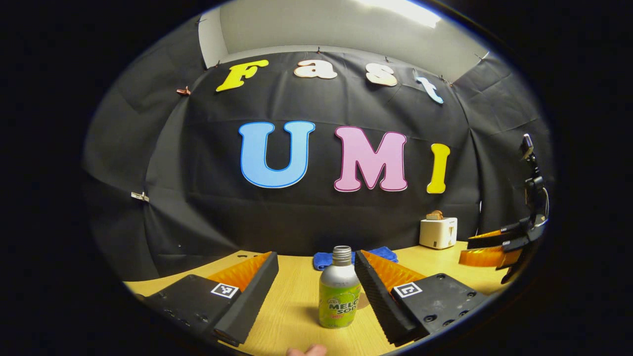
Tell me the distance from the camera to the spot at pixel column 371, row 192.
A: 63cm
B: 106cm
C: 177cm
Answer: A: 63cm
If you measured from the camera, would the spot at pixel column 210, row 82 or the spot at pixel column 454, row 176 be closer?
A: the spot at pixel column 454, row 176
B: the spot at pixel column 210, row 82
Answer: B: the spot at pixel column 210, row 82
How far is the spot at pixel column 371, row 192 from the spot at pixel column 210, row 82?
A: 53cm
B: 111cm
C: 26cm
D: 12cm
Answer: B: 111cm
